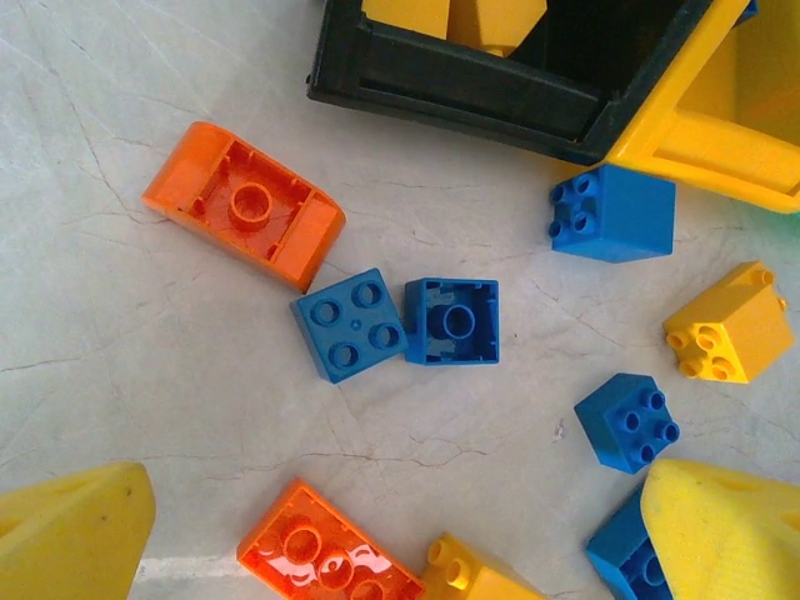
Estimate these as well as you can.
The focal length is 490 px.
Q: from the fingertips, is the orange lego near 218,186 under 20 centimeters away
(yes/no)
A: yes
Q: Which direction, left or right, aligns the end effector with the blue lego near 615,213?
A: right
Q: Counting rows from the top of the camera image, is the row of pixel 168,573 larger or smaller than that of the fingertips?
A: larger
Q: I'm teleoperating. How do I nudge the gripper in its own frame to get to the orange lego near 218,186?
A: 5.7 centimeters to the left, then 3.6 centimeters up, then 9.1 centimeters forward
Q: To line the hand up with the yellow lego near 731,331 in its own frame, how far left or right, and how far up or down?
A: 14.9 centimeters to the right, then 3.4 centimeters down
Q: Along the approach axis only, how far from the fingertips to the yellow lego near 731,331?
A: around 11.9 centimeters
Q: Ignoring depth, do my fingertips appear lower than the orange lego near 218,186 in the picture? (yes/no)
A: yes
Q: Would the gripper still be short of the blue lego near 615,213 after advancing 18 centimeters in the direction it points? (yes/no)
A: no
